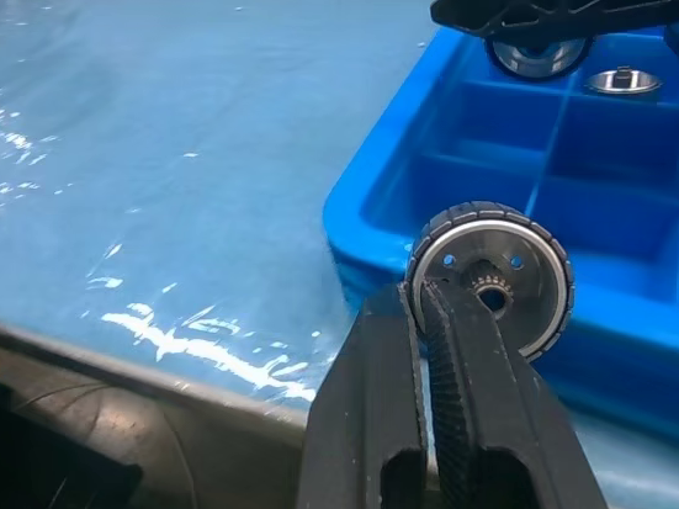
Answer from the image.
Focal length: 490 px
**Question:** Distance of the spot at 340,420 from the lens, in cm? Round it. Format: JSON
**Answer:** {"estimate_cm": 6}

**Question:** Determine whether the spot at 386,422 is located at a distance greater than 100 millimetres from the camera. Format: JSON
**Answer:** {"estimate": false}

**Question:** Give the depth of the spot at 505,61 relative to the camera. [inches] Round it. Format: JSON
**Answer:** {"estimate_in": 8}

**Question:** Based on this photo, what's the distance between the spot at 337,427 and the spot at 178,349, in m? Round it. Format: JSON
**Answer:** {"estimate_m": 0.16}

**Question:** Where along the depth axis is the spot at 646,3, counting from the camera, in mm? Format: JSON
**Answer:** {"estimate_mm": 135}

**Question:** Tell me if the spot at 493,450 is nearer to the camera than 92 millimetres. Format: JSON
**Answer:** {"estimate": true}

